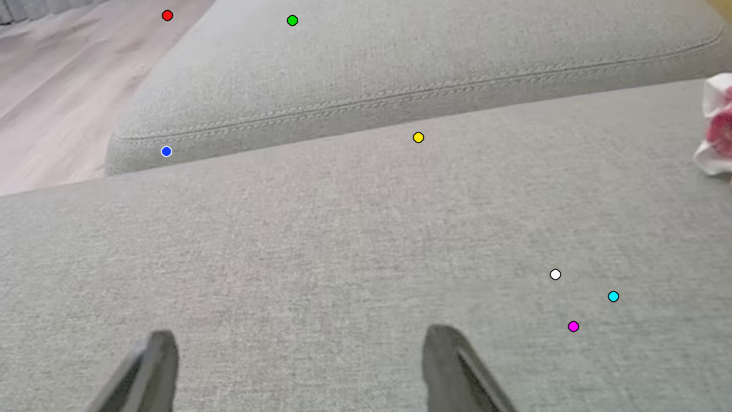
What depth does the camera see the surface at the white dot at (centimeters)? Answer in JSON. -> {"estimate_cm": 19.9}
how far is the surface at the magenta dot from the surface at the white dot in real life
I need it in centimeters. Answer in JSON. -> {"estimate_cm": 2.5}
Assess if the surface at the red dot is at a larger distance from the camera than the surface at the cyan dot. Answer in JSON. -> {"estimate": true}
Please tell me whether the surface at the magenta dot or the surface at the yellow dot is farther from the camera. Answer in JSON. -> {"estimate": "surface at the yellow dot"}
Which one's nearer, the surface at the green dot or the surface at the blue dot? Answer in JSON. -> {"estimate": "surface at the blue dot"}
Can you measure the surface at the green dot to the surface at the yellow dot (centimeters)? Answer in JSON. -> {"estimate_cm": 35.7}
